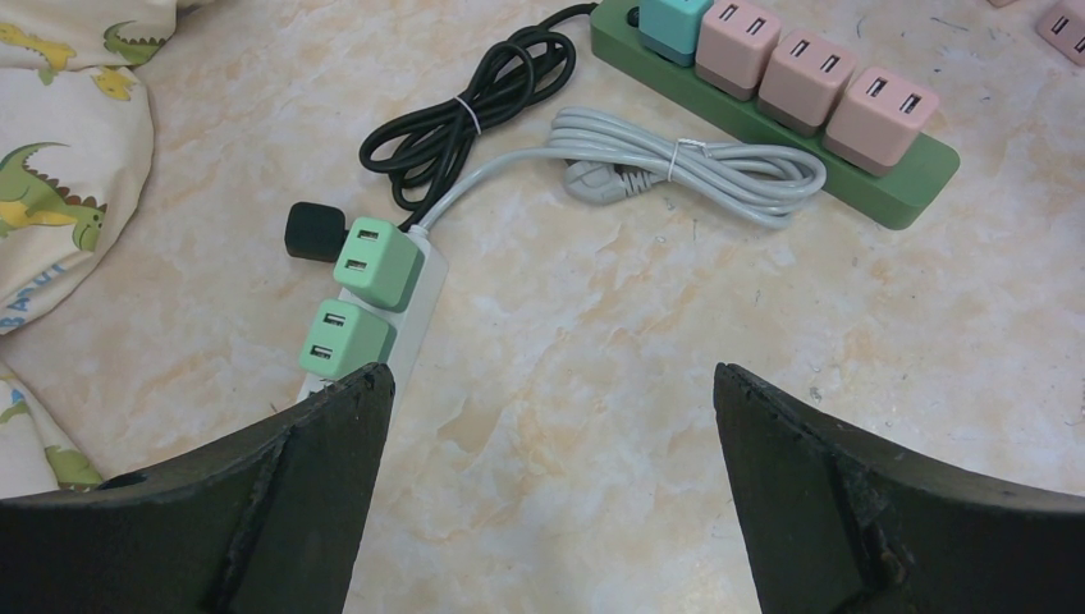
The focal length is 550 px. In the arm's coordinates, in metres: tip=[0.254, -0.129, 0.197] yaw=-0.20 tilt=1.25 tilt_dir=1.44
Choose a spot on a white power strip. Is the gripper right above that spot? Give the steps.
White power strip: at (408, 320)
Going straight down, the gripper lands at: (612, 454)
Gap right in the picture ≈ -0.118 m
Gap up in the picture ≈ 0.078 m
Picture right, in the arm's axes = (cos(yaw), sin(yaw)) = (cos(-0.20), sin(-0.20)) = (0.980, -0.199)
Picture up, in the arm's axes = (-sin(yaw), cos(yaw)) = (0.199, 0.980)
Move = gap right × picture right + gap up × picture up = -0.118 × (0.980, -0.199) + 0.078 × (0.199, 0.980) = (-0.100, 0.100) m
Goal = tip + move = (0.254, -0.129) + (-0.100, 0.100) = (0.154, -0.029) m
Length of the move = √((-0.100)² + 0.100²) = 0.141 m
Lined up (within 0.02 m)? 0.141 ≥ 0.02, so no
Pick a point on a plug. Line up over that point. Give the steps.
Plug: at (887, 108)
Going straight down, the gripper lands at: (612, 454)
Gap right in the picture ≈ 0.149 m
Gap up in the picture ≈ 0.155 m
Picture right, in the arm's axes = (cos(yaw), sin(yaw)) = (cos(-0.20), sin(-0.20)) = (0.980, -0.199)
Picture up, in the arm's axes = (-sin(yaw), cos(yaw)) = (0.199, 0.980)
Move = gap right × picture right + gap up × picture up = 0.149 × (0.980, -0.199) + 0.155 × (0.199, 0.980) = (0.177, 0.122) m
Goal = tip + move = (0.254, -0.129) + (0.177, 0.122) = (0.431, -0.007) m
Length of the move = √(0.177² + 0.122²) = 0.215 m
Lined up before the move (within 0.02 m)? 0.215 ≥ 0.02, so no
